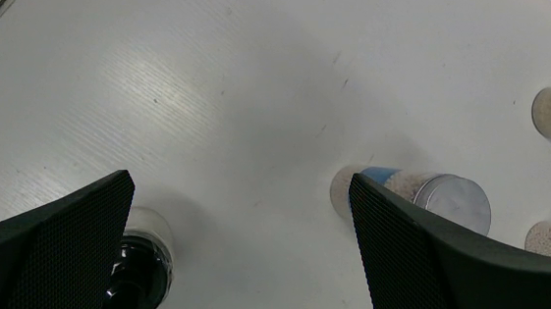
How far the fingers are from the black-capped bottle at column 137, row 273, in centimeters? No need to be exact.
Answer: ~13 cm
From the fingertips, how far forward (along the gripper axis) is the silver-lidded bottle at column 422, row 194, in centimeters? No need to be exact.
Answer: ~6 cm
What lateral offset do the fingertips have to make up to be aligned with the silver-lidded bottle at column 422, row 194, in centimeters? No need to be exact.
Answer: right: 12 cm
